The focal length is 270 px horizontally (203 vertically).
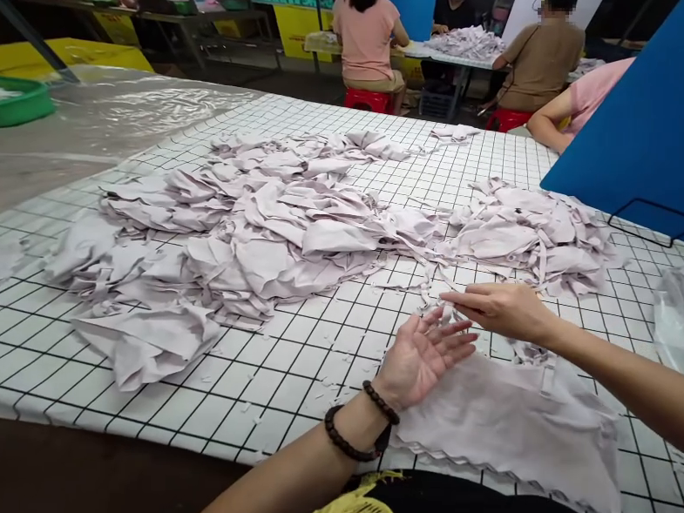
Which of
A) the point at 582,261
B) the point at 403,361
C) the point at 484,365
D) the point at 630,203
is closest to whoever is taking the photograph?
the point at 403,361

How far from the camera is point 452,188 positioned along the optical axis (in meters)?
0.666

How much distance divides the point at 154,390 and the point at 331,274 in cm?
28.1

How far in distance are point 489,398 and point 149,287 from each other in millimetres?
541

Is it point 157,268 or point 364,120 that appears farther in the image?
point 364,120

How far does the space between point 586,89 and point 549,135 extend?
0.678 feet

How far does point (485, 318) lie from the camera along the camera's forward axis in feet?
0.963

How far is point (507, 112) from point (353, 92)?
112.5 cm

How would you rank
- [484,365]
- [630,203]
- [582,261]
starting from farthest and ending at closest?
[630,203] → [582,261] → [484,365]

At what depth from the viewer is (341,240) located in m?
0.473

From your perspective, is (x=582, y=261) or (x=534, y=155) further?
(x=534, y=155)

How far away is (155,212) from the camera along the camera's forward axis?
59.3cm

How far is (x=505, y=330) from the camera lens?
0.922 feet

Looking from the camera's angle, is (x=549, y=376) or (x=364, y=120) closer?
(x=549, y=376)

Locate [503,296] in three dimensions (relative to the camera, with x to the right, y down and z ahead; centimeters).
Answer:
(17.5, 6.0, 27.4)

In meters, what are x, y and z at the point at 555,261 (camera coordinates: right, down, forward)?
(0.398, 0.016, 0.440)

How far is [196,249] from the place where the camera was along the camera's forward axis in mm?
490

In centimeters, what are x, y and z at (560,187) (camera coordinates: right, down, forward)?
(55.3, -23.2, 57.5)

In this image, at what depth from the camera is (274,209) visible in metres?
0.515

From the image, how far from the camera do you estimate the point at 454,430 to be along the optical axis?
0.329 m

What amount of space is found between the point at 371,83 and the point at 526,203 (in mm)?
1834

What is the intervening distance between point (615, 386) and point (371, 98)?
231.2 centimetres

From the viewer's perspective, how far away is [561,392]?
1.059ft
